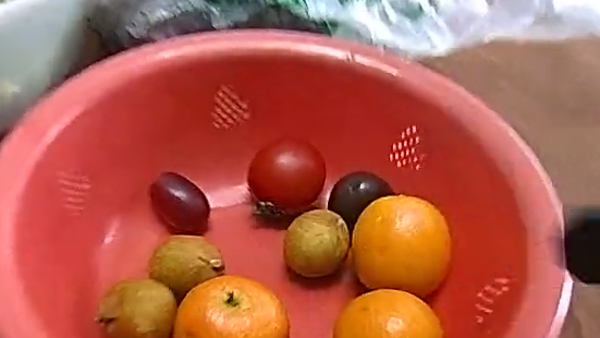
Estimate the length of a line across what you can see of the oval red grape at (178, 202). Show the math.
Physical size ~ 2.9 cm
Opposite edges: (155, 179), (205, 229)
Size in pixels = sqrt((205 - 155)**2 + (229 - 179)**2) = 71 px
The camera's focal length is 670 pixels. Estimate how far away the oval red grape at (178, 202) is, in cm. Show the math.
Depth = focal length * physical size / size in pixels = 670 * 2.9 / 71 = 27.4 cm
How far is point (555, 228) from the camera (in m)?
0.20
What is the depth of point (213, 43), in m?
0.28
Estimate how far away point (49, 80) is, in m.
0.32
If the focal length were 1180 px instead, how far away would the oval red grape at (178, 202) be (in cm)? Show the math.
Depth = focal length * physical size / size in pixels = 1180 * 2.9 / 71 = 48.2 cm
